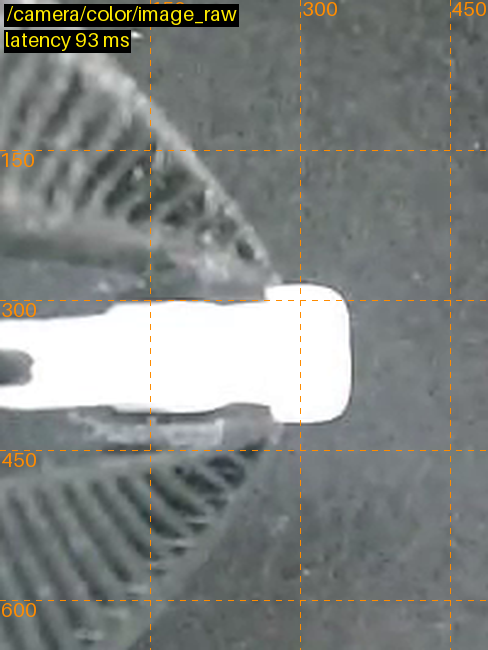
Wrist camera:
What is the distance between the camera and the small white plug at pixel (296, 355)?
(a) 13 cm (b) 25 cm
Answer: (a) 13 cm
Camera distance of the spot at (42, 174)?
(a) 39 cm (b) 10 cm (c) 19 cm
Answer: (b) 10 cm
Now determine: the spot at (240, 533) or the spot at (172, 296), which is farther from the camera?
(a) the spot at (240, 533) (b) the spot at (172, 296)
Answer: (a) the spot at (240, 533)
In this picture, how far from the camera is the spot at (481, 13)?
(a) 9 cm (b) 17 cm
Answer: (b) 17 cm
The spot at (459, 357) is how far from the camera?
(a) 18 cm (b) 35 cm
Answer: (a) 18 cm
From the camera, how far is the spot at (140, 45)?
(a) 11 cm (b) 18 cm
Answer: (b) 18 cm
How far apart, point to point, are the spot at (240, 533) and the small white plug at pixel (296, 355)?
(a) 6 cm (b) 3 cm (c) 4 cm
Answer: (a) 6 cm
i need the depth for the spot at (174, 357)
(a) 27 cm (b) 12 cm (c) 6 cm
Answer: (b) 12 cm
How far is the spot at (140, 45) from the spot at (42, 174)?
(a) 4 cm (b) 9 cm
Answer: (b) 9 cm
